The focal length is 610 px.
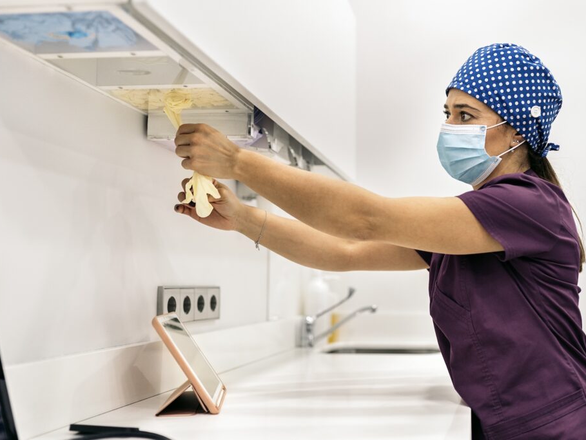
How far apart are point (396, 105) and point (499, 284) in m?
1.54

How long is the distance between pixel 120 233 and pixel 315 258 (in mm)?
466

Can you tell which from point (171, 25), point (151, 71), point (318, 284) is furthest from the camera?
point (318, 284)

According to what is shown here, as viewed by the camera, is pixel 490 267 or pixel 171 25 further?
pixel 490 267

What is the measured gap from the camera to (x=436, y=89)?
2.48m

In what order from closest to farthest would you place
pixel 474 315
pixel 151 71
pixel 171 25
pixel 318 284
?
pixel 171 25
pixel 151 71
pixel 474 315
pixel 318 284

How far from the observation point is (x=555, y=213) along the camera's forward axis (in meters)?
1.05

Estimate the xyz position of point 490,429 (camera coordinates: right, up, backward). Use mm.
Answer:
(352, -372, -1073)

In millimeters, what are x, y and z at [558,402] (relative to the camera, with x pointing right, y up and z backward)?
(457, -314, -1038)

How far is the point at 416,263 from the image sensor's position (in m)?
1.44

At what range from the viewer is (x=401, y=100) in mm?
2520

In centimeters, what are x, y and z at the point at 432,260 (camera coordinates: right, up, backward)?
(30, -9, -131)

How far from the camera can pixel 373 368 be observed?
1.70 meters

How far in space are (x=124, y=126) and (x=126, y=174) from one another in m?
0.10

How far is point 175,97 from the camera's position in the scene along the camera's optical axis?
3.25 feet

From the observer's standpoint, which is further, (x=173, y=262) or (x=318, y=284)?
(x=318, y=284)

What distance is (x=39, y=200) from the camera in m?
0.96

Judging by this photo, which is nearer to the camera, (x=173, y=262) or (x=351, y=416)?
(x=351, y=416)

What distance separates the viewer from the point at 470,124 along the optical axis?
1207 millimetres

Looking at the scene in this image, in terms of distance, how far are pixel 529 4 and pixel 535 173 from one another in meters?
1.41

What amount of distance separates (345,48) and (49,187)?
116 centimetres

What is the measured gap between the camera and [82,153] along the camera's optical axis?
107 centimetres

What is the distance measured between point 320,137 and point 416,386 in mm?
639
